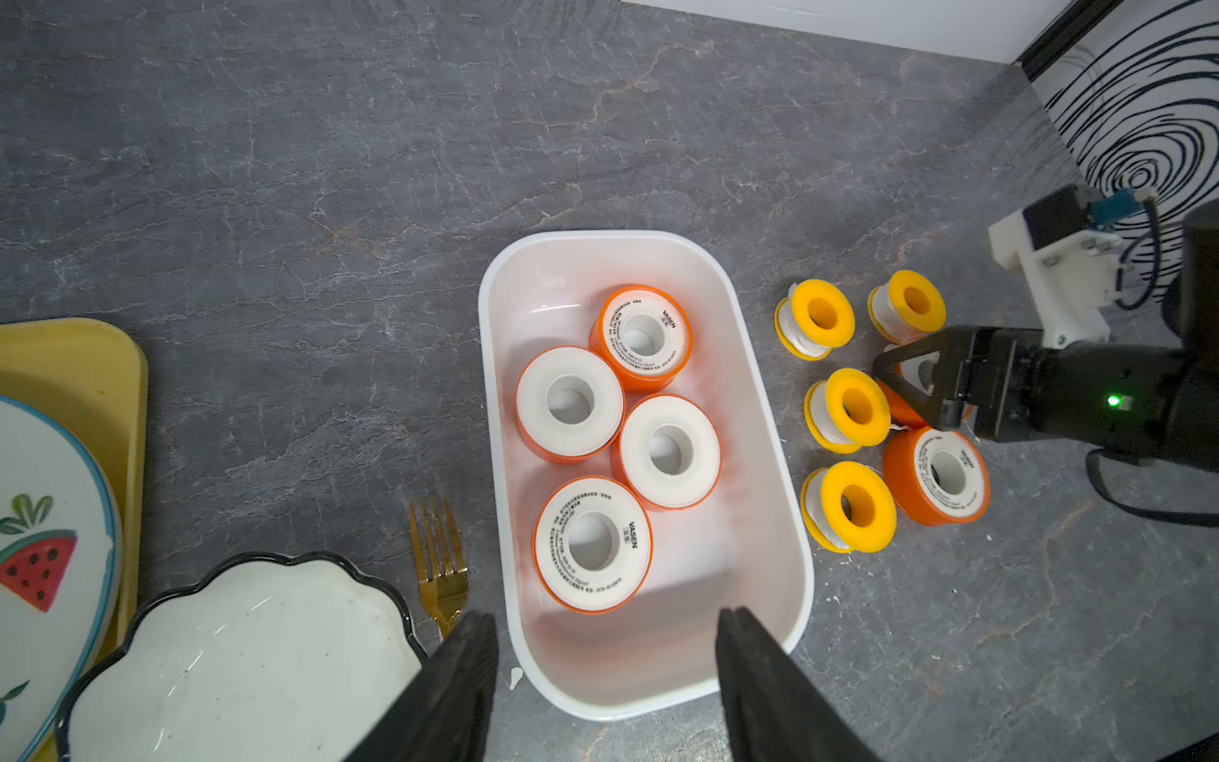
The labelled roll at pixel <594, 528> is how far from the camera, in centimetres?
approximately 25.7 centimetres
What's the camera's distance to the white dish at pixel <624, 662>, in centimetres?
approximately 23.8 centimetres
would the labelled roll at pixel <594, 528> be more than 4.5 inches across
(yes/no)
no
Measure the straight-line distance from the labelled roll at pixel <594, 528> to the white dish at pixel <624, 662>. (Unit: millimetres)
approximately 69 millimetres
